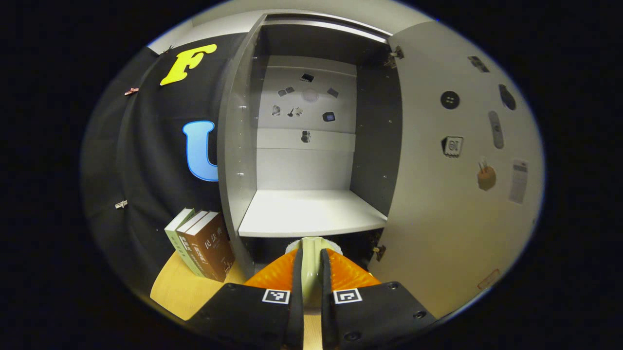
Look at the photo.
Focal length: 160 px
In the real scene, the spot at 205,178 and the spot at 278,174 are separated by 14.6 in, point to point.
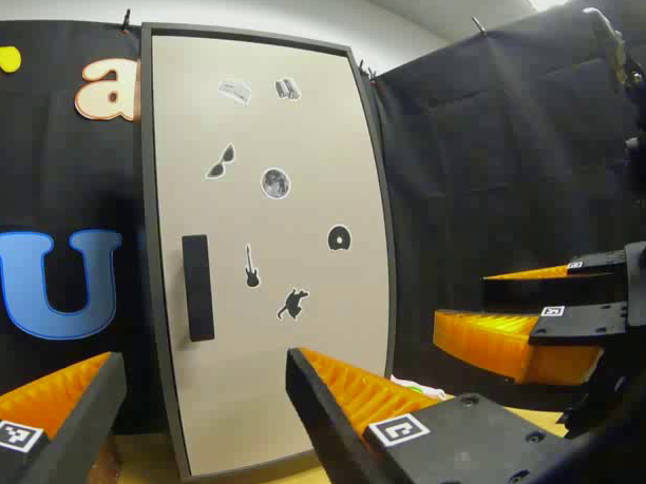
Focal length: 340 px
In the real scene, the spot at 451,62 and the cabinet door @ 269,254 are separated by 55.5 in, point to point.
